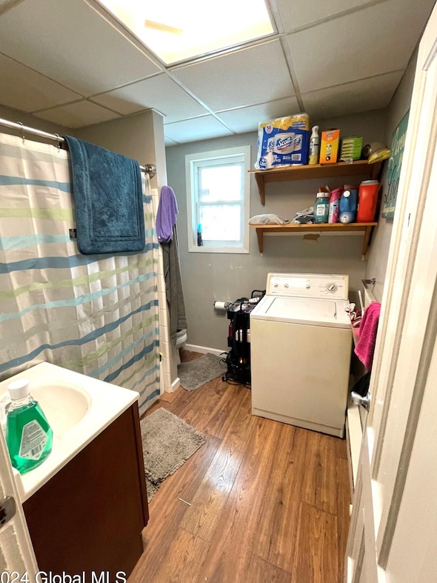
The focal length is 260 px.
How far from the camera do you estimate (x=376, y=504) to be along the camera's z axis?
60cm

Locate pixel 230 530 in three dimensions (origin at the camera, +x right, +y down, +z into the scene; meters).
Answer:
(0.06, 1.19, 1.29)

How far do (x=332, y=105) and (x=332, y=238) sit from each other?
0.95m

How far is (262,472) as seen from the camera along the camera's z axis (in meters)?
1.60

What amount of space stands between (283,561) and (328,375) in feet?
3.23

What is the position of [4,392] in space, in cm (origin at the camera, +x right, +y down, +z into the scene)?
(-83, 40, 99)

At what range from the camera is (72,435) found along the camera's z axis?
2.71 feet

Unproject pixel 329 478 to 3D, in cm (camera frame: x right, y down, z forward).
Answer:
(66, 111, 156)

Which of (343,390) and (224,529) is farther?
(343,390)

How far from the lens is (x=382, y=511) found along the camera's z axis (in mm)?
527

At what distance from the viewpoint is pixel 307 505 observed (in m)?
1.41

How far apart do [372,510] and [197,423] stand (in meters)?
1.55

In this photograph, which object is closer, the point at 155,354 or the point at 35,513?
the point at 35,513

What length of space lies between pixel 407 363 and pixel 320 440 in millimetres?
1670

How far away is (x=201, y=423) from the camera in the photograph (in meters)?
1.99

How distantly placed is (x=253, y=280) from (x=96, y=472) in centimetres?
203

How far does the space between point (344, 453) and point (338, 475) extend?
205 mm

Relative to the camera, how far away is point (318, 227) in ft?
6.78

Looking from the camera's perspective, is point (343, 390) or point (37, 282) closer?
point (37, 282)

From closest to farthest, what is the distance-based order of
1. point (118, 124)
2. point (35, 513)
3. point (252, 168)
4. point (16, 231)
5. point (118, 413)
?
point (35, 513) → point (118, 413) → point (16, 231) → point (118, 124) → point (252, 168)

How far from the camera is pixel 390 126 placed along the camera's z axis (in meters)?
1.64

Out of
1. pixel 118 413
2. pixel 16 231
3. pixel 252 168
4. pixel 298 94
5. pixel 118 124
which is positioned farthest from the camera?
pixel 252 168

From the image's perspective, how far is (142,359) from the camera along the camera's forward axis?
2.06 meters
